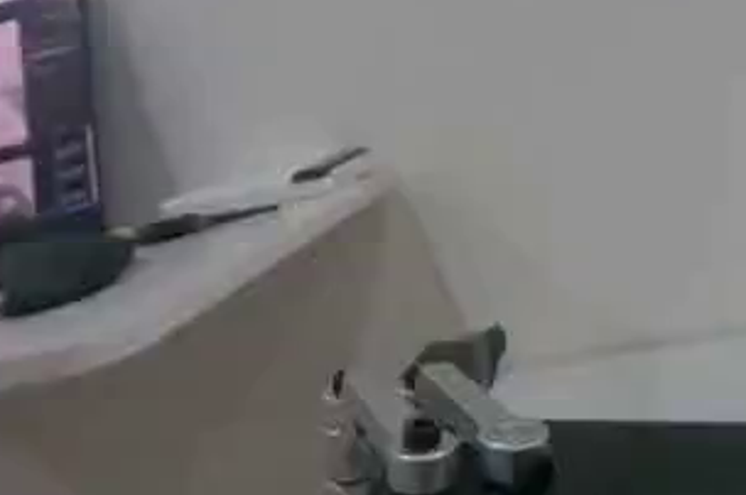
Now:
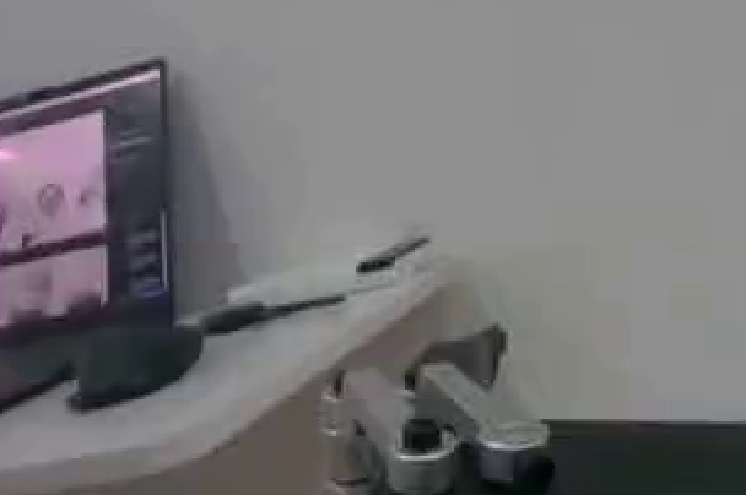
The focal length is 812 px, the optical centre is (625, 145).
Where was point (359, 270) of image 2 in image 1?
[294, 180]
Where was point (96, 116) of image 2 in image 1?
[10, 25]
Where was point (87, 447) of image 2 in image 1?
[12, 352]
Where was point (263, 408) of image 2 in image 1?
[194, 310]
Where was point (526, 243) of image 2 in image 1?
[462, 153]
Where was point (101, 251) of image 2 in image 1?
[25, 163]
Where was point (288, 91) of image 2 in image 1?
[214, 0]
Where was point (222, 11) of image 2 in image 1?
out of view
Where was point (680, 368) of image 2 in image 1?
[615, 273]
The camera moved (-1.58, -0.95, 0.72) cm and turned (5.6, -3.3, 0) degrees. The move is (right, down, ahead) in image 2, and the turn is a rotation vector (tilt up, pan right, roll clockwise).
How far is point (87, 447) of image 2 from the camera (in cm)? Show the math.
In image 1: (12, 352)
Lens distortion: too large to triangulate
Estimated depth ~ 42.7 cm
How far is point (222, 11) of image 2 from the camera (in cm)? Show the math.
In image 1: out of view, so can't triangulate
Estimated depth ~ 79.2 cm
